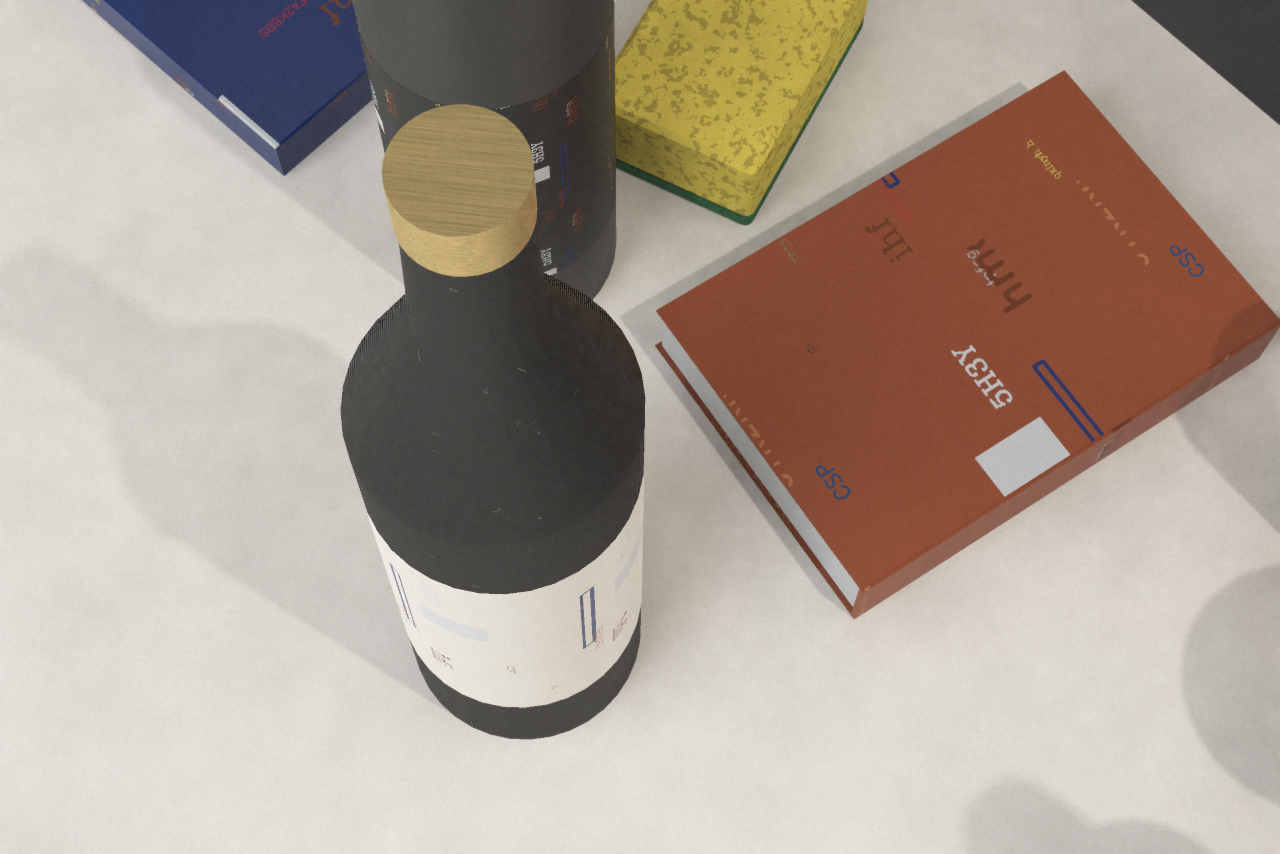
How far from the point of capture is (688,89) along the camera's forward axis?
0.71 metres

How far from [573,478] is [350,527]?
0.732 feet

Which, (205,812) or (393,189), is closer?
(393,189)

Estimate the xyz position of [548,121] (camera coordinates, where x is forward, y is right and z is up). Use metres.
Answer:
(0.598, -0.027, 0.090)

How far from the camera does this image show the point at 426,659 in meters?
0.62

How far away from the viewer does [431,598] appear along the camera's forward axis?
0.55m

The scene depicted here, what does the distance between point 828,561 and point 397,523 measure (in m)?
0.22

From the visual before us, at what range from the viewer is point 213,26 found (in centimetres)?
74.7

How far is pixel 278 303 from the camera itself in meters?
0.73

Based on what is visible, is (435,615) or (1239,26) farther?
(1239,26)

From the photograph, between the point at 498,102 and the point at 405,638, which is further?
the point at 405,638

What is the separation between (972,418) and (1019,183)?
0.303ft

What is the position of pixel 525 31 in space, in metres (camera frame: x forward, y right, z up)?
(0.552, -0.031, 0.107)

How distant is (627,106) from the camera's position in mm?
712

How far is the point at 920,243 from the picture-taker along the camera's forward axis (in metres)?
0.70

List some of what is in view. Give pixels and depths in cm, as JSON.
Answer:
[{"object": "book", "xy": [961, 339], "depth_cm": 69.0}]

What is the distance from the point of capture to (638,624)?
0.65 metres

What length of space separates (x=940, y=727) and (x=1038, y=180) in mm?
195
